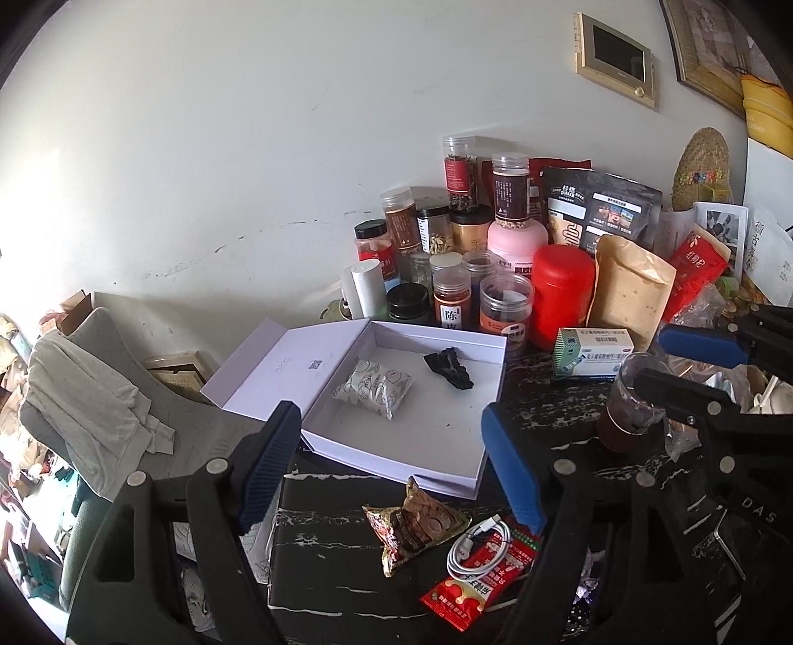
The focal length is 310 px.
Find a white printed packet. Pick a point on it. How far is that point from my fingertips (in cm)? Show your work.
Where the fingertips would meet: at (392, 401), depth ~ 13.1 cm
White printed packet: at (373, 390), depth ~ 41.5 cm
Ahead = object depth - fingertip depth = 41.5 - 13.1 = 28.4 cm
Right of the fingertips ~ -2.7 cm
Down from the fingertips ~ 5.9 cm
Straight-line distance = sqrt(ahead**2 + right**2 + down**2) = sqrt(28.4**2 + (-2.7)**2 + 5.9**2) = 29.1 cm
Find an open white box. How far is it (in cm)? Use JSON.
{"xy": [397, 437], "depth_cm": 39.4}
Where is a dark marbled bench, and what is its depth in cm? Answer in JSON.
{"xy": [327, 561], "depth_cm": 26.7}
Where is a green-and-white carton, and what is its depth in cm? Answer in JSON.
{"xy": [593, 354], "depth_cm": 37.4}
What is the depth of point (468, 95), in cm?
43.5
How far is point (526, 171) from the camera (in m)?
0.405
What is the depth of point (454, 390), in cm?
44.0
